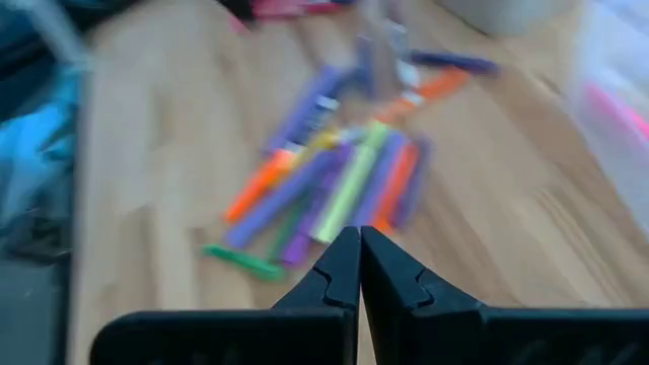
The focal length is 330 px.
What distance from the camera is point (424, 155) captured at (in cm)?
28.7

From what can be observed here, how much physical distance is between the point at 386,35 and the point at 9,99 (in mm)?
634

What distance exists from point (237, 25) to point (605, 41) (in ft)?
1.367

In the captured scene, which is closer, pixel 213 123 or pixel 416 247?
pixel 416 247

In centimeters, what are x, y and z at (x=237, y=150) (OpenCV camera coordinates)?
(-9.9, -3.4, 35.1)

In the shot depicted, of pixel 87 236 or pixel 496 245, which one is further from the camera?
pixel 87 236

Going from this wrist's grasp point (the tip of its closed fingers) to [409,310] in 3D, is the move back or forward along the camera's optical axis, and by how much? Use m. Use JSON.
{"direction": "back", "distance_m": 0.051}

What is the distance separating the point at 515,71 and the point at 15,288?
54.4 cm

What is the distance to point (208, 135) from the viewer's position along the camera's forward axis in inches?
14.72

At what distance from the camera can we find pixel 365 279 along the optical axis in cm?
8.8

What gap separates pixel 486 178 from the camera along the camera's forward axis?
0.263 meters

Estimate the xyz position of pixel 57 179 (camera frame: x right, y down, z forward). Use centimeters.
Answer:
(-33.5, -0.4, 40.0)

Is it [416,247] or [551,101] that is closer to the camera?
[416,247]

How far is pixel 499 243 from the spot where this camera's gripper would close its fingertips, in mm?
174

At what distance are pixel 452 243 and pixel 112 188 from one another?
1.224 ft

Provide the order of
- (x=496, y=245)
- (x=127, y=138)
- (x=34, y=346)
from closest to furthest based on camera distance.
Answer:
(x=496, y=245)
(x=34, y=346)
(x=127, y=138)

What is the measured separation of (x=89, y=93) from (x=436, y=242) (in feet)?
1.734

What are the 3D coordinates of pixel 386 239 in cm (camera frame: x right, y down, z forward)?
(1.6, 1.6, 9.3)

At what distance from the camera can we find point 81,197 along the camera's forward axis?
388 millimetres

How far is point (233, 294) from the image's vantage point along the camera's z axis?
280 millimetres

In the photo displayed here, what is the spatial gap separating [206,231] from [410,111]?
0.742ft

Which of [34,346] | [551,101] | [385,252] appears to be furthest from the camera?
[34,346]

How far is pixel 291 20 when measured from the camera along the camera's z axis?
42.4 cm

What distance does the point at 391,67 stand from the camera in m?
0.341

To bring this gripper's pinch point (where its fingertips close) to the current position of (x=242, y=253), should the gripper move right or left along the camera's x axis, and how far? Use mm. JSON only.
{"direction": "left", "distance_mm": 89}

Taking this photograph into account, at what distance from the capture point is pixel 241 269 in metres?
0.288

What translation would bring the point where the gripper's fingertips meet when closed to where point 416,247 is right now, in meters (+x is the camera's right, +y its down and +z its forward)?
(0.056, 0.032, 0.145)
